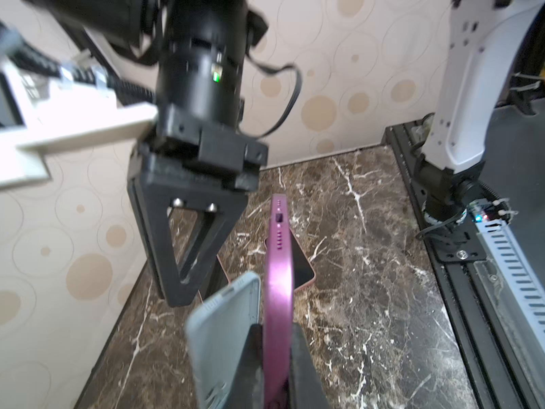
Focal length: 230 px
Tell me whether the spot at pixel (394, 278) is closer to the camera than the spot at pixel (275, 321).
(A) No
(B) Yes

A

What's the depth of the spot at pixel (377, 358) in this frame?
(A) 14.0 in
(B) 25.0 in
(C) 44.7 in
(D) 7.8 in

A

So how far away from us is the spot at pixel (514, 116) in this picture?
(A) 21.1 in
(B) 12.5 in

A

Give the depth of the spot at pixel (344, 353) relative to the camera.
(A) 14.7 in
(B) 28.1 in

A

